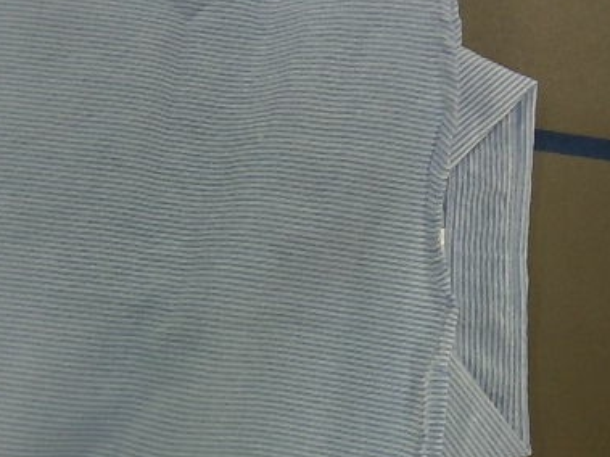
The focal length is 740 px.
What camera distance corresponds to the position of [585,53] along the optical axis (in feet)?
1.120

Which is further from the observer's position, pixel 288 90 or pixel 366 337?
pixel 288 90

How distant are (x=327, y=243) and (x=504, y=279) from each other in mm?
80

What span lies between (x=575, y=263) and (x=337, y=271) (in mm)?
107

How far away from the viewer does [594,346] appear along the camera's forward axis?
32.2cm

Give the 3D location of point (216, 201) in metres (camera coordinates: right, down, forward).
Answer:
(-0.038, -0.011, 0.325)

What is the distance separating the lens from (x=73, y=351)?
0.318m

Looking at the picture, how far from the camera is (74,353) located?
318mm

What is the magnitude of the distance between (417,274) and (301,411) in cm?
7.5

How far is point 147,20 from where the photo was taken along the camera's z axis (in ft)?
1.138

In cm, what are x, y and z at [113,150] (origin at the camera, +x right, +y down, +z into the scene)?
(-8.5, -3.4, 33.3)

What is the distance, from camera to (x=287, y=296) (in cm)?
31.3

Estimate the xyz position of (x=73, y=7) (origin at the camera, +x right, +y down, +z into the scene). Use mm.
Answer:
(-106, -101, 347)

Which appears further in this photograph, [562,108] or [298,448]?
[562,108]

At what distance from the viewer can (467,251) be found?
0.326 meters

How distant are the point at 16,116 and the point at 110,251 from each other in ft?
0.248

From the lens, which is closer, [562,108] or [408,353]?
[408,353]

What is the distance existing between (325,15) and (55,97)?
128 mm

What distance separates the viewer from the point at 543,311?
32.4 centimetres

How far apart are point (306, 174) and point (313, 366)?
3.26 inches

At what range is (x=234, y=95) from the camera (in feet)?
1.113
